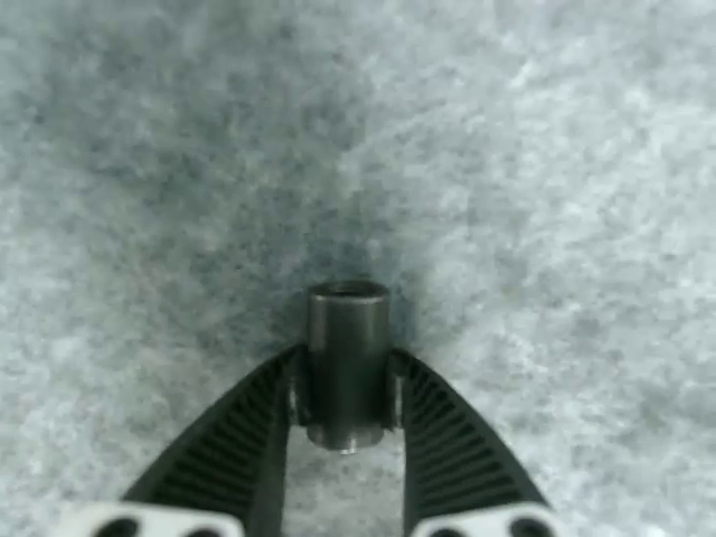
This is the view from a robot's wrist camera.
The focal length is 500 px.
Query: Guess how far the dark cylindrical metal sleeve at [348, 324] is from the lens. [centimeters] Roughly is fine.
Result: 10 centimeters
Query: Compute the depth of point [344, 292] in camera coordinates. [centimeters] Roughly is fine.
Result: 11 centimeters
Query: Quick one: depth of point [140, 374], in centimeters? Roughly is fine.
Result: 12 centimeters
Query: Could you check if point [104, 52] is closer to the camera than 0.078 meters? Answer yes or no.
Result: no
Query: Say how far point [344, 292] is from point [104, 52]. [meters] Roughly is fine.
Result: 0.07 meters
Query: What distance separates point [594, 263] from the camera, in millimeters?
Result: 109 millimeters
